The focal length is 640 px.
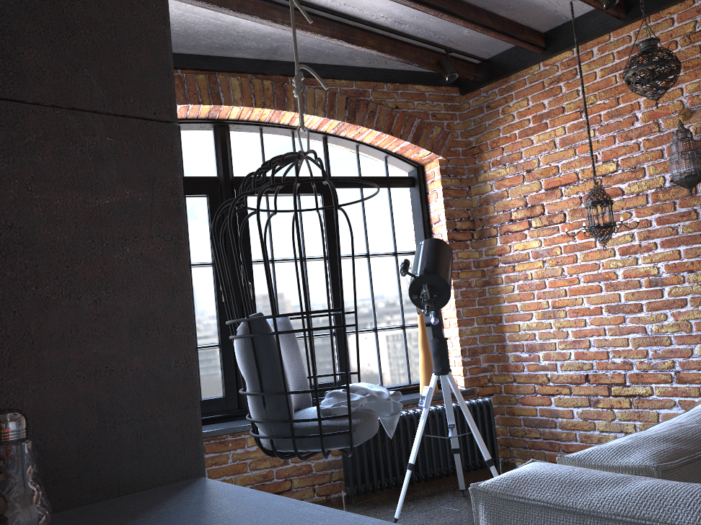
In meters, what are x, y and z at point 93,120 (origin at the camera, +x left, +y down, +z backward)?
(0.34, -0.19, -0.85)

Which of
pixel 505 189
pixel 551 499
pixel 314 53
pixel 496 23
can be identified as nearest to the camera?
pixel 551 499

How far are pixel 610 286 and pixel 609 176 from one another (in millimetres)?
649

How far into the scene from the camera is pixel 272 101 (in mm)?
4007

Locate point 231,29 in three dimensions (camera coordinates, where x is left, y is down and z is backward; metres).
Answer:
(0.67, -1.30, -3.58)

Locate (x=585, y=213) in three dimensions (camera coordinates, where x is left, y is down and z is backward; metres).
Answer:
(-1.43, -0.30, -3.88)

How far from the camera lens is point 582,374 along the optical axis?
3909 millimetres

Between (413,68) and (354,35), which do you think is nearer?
(354,35)

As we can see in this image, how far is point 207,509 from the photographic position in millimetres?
701

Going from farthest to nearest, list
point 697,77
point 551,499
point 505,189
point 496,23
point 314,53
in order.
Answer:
point 505,189, point 314,53, point 496,23, point 697,77, point 551,499

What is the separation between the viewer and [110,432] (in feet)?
2.64

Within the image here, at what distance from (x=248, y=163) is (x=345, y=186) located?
38934mm

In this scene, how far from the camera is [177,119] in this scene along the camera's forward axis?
93 cm

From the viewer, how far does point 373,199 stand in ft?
140

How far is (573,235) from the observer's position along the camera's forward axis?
3564 mm

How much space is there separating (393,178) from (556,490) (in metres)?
3.48

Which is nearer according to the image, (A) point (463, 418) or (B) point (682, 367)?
(B) point (682, 367)

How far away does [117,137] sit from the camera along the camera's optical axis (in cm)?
87

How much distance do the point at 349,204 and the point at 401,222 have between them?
131 feet

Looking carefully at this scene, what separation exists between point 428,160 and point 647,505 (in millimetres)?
3564

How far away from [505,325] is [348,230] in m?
38.3

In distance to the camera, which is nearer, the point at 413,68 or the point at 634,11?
the point at 634,11

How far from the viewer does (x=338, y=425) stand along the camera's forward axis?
2.24m
